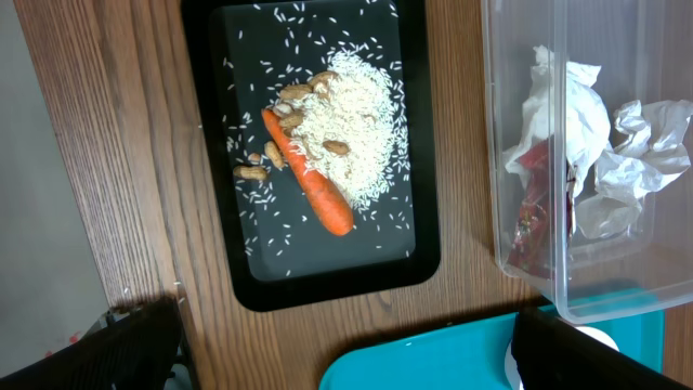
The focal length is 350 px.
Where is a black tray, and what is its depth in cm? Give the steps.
Position in the image: (328, 267)
Edges: (209, 156), (432, 141)
Size in the image = sqrt((432 - 209)^2 + (156 - 141)^2) = 224 px
Real size: about 20.5 cm
Distance = focal length * real size / size in the image = 350 * 20.5 / 224 = 32.0 cm
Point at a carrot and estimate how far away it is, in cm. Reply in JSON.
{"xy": [330, 207], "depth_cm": 31.1}
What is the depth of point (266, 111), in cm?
29.8
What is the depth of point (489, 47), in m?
0.329
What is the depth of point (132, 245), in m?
0.310
